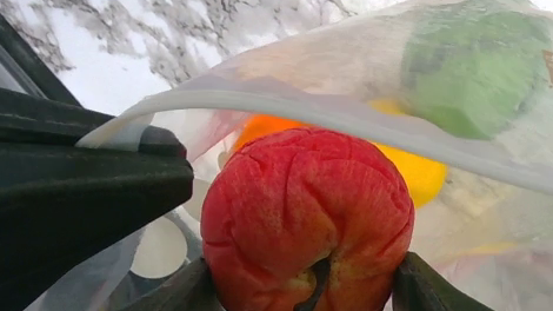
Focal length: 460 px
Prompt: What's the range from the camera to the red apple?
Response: About 4.5 inches.

